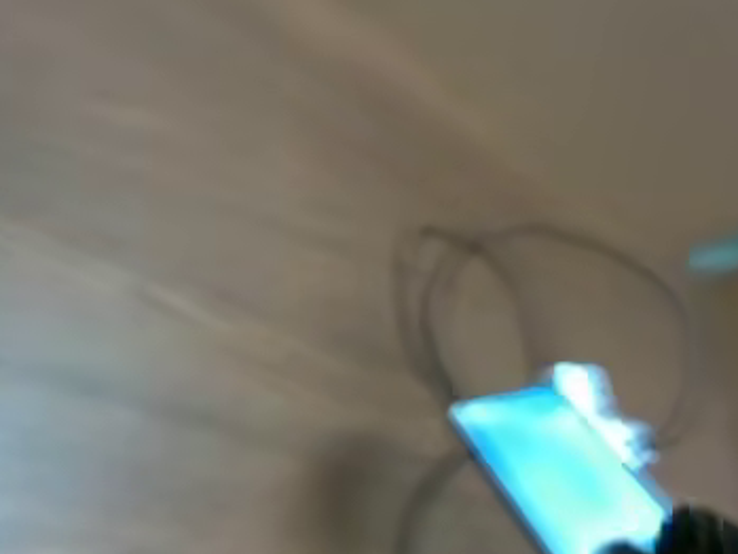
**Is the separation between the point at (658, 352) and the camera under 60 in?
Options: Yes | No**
Yes

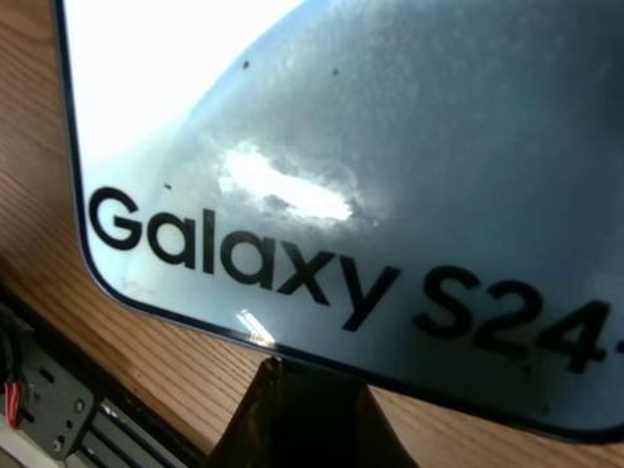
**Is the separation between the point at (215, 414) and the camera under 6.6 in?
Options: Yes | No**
No

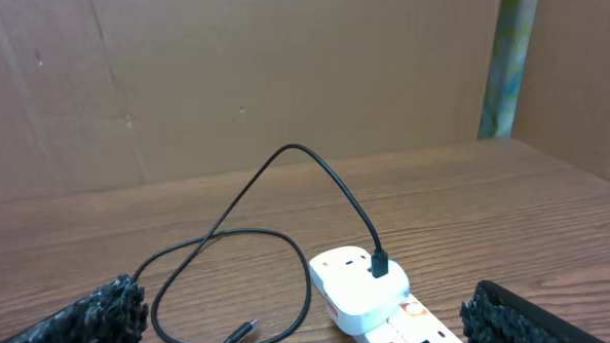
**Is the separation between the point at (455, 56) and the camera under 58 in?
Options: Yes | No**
Yes

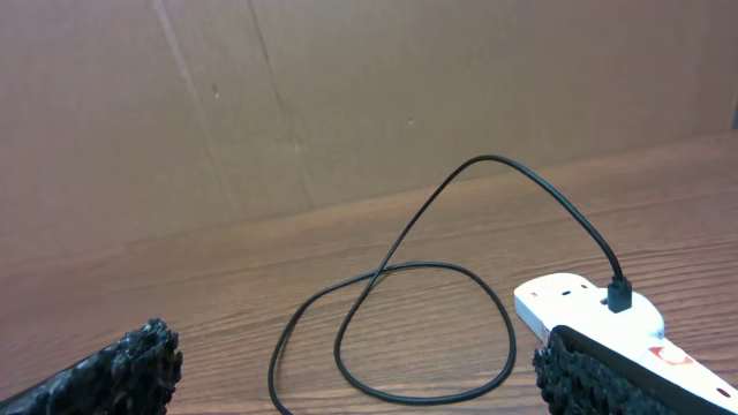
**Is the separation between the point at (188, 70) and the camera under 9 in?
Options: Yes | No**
No

